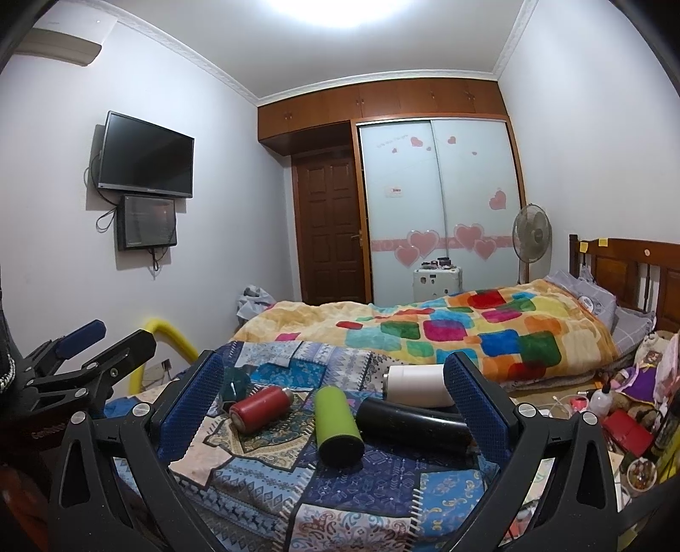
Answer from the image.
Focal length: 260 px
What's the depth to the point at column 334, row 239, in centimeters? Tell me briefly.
The estimated depth of the point at column 334, row 239 from the camera is 302.2 centimeters.
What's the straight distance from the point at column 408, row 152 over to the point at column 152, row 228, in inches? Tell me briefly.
The point at column 408, row 152 and the point at column 152, row 228 are 82.6 inches apart.
